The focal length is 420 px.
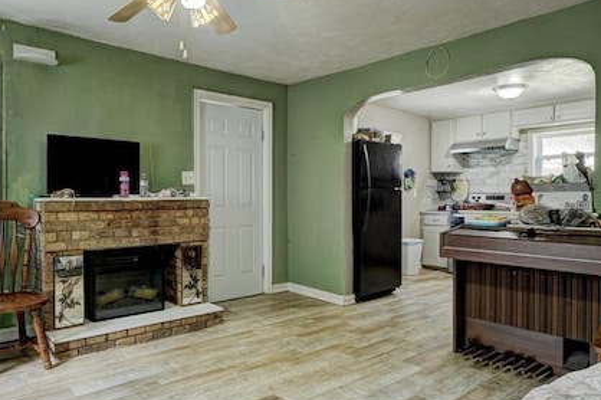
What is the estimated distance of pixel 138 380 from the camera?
262 cm

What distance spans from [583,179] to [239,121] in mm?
3221

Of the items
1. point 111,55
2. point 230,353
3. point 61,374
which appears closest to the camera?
point 61,374

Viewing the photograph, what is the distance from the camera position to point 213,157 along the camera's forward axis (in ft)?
15.0

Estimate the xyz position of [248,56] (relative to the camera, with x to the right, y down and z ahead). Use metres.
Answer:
(-0.53, -1.41, 4.13)

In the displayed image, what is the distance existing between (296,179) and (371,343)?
2296 millimetres

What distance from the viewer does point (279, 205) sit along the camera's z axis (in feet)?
17.2

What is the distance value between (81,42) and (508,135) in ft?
18.9

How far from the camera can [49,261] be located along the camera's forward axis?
118 inches

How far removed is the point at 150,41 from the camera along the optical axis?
11.9 feet

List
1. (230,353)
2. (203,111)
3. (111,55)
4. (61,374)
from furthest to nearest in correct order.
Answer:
(203,111) > (111,55) > (230,353) > (61,374)

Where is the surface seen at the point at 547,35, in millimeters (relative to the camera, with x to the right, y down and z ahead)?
(1783, -1210, 3323)

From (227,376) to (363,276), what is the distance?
237 cm

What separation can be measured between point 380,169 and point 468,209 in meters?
2.37

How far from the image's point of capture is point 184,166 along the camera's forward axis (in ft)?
14.0

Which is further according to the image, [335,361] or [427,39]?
[427,39]

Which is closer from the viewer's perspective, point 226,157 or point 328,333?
point 328,333

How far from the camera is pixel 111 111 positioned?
12.2 ft

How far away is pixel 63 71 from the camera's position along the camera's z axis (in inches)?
134

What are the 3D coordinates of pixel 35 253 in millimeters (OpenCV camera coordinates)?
(-2142, 434, 3199)

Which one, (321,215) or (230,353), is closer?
(230,353)

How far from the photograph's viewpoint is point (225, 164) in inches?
185

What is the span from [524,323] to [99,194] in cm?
341
